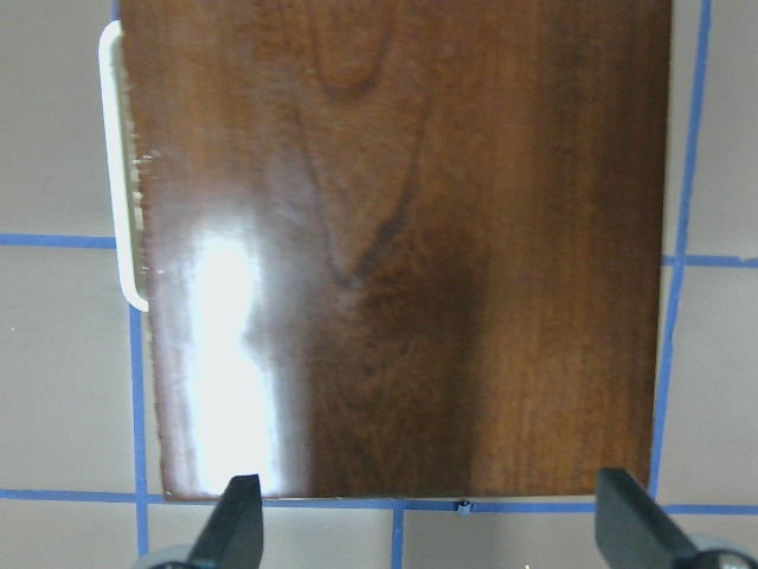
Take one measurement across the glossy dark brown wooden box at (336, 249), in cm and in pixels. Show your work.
Physical span ≈ 25.5 cm
Edges: (147, 249), (659, 249)
Span in pixels = 659 - 147 = 512 px
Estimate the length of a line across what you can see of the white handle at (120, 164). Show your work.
Physical span ≈ 15.7 cm
Edges: (107, 26), (134, 305)
Span in pixels = √((134 - 107)² + (305 - 26)²) = 280 px
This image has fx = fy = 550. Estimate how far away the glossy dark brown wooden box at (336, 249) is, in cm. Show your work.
Distance = focal length × physical span / span in pixels = 550 × 25.5 / 512 = 27.4 cm
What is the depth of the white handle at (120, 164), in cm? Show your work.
Distance = focal length × physical span / span in pixels = 550 × 15.7 / 280 = 30.8 cm
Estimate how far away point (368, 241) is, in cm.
27.2
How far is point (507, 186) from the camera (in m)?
0.270
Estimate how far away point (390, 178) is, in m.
0.267
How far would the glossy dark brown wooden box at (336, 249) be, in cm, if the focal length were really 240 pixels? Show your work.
Distance = focal length × physical span / span in pixels = 240 × 25.5 / 512 = 12.0 cm
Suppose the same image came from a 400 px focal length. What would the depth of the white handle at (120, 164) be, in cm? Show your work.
Distance = focal length × physical span / span in pixels = 400 × 15.7 / 280 = 22.4 cm
